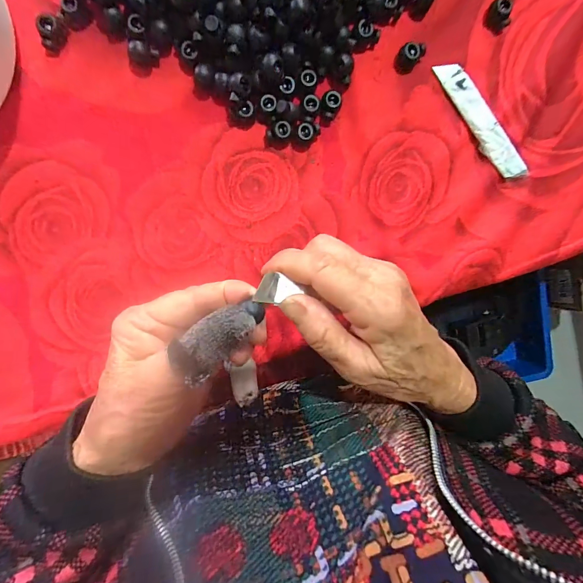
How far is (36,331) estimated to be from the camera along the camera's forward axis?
24.6 cm

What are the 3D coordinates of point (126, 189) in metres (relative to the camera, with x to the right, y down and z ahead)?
(-0.121, -0.074, 0.245)

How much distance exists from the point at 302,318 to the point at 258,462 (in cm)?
10.5

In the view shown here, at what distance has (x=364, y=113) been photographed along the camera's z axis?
10.02 inches

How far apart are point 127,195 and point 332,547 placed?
0.25 meters

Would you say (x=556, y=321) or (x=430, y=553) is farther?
(x=556, y=321)

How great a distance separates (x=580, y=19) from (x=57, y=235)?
1.381ft

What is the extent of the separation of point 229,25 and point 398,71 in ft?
0.41

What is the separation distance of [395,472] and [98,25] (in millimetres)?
338

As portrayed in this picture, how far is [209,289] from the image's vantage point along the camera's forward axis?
0.19m

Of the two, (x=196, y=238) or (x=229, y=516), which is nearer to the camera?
(x=229, y=516)

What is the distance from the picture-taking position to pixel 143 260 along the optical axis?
0.819 feet

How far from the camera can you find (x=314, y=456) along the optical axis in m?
0.22

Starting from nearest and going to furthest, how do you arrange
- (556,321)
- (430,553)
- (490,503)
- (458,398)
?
(430,553) < (490,503) < (458,398) < (556,321)

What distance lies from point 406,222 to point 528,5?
185 mm

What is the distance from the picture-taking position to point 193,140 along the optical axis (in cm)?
24.7

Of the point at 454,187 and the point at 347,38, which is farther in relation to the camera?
the point at 454,187

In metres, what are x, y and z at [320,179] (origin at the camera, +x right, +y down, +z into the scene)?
(0.023, -0.087, 0.260)

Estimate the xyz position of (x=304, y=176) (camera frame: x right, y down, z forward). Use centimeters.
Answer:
(1.0, -8.9, 25.9)

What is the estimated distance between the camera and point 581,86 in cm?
26.1

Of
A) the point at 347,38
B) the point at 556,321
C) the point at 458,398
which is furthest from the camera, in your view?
the point at 556,321

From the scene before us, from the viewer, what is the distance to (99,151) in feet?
0.79

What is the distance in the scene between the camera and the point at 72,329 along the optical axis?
0.814 ft
